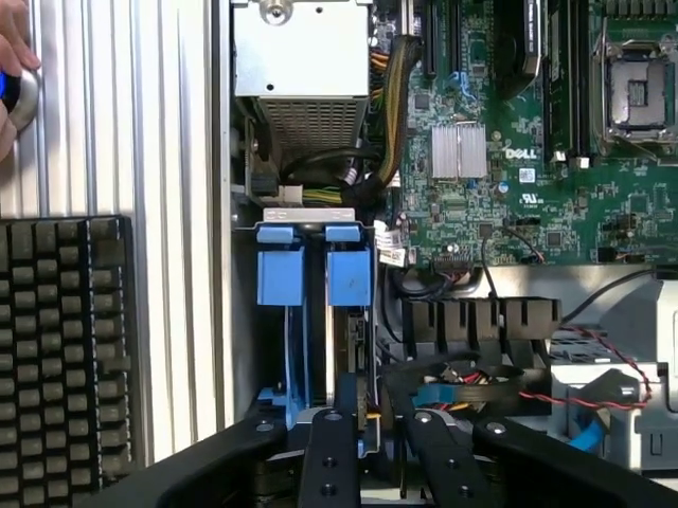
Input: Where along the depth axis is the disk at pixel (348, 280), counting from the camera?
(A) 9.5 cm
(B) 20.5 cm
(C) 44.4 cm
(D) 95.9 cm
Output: B
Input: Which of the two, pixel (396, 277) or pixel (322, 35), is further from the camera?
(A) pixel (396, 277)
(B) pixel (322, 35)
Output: A
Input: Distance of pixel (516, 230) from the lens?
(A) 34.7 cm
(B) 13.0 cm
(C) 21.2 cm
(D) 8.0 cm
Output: A
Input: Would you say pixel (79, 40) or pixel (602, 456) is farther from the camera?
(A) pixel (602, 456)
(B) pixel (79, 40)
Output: B
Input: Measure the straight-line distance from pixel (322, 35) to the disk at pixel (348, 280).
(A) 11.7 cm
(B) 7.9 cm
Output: A
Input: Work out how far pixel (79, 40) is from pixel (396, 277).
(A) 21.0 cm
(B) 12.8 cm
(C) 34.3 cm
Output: C
